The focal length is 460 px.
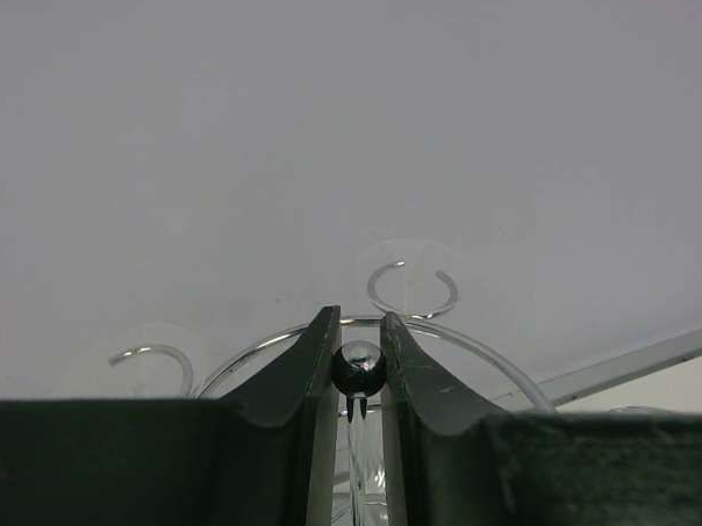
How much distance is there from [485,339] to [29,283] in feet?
1.064

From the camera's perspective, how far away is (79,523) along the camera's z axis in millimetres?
29

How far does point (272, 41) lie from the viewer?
0.196 metres

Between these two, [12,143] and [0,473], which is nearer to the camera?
[0,473]

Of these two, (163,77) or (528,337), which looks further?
(528,337)

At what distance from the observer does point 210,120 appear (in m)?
0.208

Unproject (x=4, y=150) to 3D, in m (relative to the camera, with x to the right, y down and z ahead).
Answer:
(-0.145, -0.047, 0.189)

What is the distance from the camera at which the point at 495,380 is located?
0.437 metres

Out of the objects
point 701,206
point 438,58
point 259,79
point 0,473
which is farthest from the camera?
point 701,206

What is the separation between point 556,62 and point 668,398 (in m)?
0.367

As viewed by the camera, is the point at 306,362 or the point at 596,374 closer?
the point at 306,362

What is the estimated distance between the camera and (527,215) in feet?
1.022

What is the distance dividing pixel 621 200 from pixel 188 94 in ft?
1.005

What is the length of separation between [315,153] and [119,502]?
0.217 meters

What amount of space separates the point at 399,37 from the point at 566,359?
1.221 ft

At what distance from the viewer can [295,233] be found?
0.260m

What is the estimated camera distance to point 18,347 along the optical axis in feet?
0.811

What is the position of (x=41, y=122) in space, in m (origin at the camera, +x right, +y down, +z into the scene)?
(-0.128, -0.058, 0.187)

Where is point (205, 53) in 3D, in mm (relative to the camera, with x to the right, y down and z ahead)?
(-62, -88, 191)

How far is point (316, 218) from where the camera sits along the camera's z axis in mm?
259

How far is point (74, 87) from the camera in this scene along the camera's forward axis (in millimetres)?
183

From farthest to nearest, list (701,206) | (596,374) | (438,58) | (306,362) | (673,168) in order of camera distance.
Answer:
(596,374) > (701,206) > (673,168) > (438,58) > (306,362)

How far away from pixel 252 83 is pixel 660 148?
0.934ft
